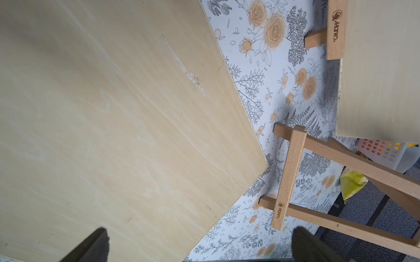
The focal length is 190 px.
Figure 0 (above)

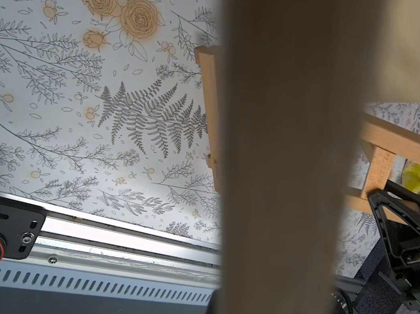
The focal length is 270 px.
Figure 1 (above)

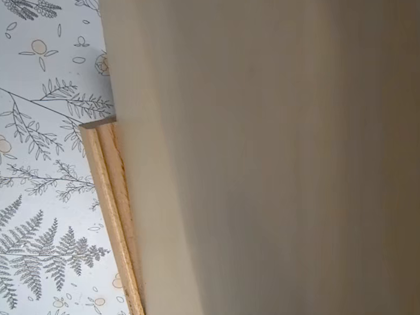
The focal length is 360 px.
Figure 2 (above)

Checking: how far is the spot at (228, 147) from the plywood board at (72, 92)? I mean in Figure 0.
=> 21.0 cm.
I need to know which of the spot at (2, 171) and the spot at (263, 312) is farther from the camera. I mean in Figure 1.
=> The spot at (2, 171).
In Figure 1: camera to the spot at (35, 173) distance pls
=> 35.4 cm.
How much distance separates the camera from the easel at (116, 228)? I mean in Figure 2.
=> 29.8 cm.
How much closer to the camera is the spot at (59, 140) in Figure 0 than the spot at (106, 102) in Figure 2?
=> 16.7 cm.
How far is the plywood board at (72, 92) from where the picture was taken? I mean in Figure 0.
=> 16.1 cm.
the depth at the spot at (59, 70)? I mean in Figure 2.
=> 32.3 cm.
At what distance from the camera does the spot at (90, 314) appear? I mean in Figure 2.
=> 38.7 cm.
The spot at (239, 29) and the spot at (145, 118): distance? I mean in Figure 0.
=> 15.6 cm.
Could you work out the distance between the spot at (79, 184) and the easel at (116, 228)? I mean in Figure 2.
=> 7.1 cm.
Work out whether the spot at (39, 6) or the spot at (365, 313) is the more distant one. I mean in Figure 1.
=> The spot at (365, 313).
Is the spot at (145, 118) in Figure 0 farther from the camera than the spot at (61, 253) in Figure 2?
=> No.
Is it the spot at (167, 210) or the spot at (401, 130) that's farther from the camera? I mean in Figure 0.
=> The spot at (401, 130).
